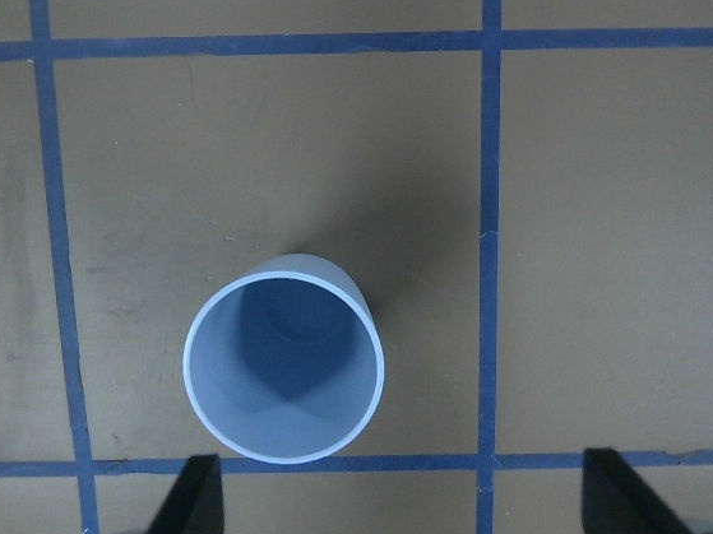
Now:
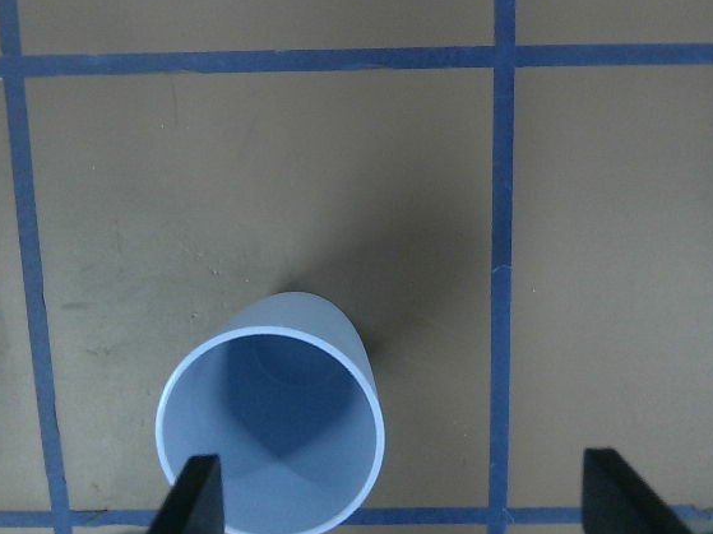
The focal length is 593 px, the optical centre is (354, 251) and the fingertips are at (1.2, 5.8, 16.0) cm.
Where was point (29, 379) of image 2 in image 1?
[56, 338]
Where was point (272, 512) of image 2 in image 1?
[283, 440]
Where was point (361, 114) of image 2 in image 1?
[360, 92]
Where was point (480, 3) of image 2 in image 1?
out of view
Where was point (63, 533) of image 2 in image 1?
[85, 482]
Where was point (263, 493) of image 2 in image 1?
[275, 426]
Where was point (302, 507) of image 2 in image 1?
[310, 436]
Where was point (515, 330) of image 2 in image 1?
[502, 291]
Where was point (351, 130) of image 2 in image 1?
[351, 108]
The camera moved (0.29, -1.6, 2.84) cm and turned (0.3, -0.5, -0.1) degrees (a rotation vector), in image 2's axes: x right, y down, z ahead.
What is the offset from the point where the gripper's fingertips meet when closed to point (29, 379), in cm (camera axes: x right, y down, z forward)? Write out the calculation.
Same point in image 1: (56, 338)
Lens distortion: small
With the camera's turn undone = (56, 338) rotated by (-0.3, 0.5, 0.1) degrees = (62, 340)
Parallax in y = 340 − 379 = -39 px
Pixels from centre = 340 − 251 = 89 px
Depth = (focal length × move down − pixels from centre × move ahead) ÷ parallax = (593 × (-1.6) − 89 × 2.84) ÷ (-39) = (-948.8 − 252.76) ÷ (-39) = -1201.56 ÷ (-39) = 30.8 cm
Right of the camera = (x − centre x) × depth ÷ focal length = (29 − 354) × 30.8 ÷ 593 = -16.9 cm
Down from the camera = (y − centre y) × depth ÷ focal length = (379 − 251) × 30.8 ÷ 593 = 6.6 cm
Offset = (right, down, depth) − fingertips = (-16.9, 6.6, 30.8) − (1.2, 5.8, 16.0) = (-18.1, 0.8, 14.8) cm
Would the fingertips close on that exact spot? no
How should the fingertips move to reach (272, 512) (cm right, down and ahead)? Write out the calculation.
Same point in image 1: (283, 440)
Lens distortion: small
With the camera's turn undone = (283, 440) rotated by (-0.3, 0.5, 0.1) degrees = (288, 443)
Parallax in y = 443 − 512 = -69 px
Pixels from centre = 443 − 251 = 192 px
Depth = (focal length × move down − pixels from centre × move ahead) ÷ parallax = (593 × (-1.6) − 192 × 2.84) ÷ (-69) = (-948.8 − 545.28) ÷ (-69) = -1494.08 ÷ (-69) = 21.7 cm
Right of the camera = (x − centre x) × depth ÷ focal length = (272 − 354) × 21.7 ÷ 593 = -3.0 cm
Down from the camera = (y − centre y) × depth ÷ focal length = (512 − 251) × 21.7 ÷ 593 = 9.6 cm
Offset = (right, down, depth) − fingertips = (-3.0, 9.6, 21.7) − (1.2, 5.8, 16.0) = (-4.2, 3.8, 5.7) cm
Would the fingertips close on that exact spot? no
